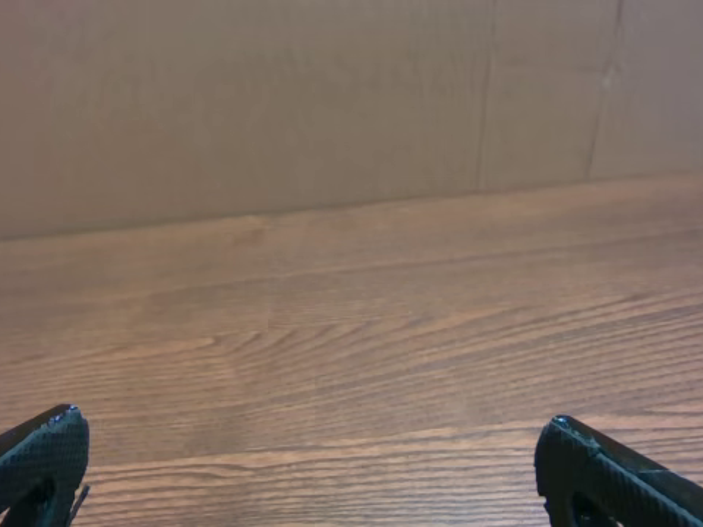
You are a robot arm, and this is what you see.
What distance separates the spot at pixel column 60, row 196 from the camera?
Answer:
Looks like 22.9 inches.
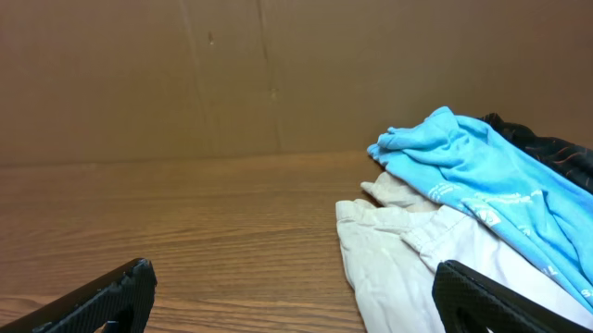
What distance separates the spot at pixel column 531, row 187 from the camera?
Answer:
Looks like 12.6 inches.
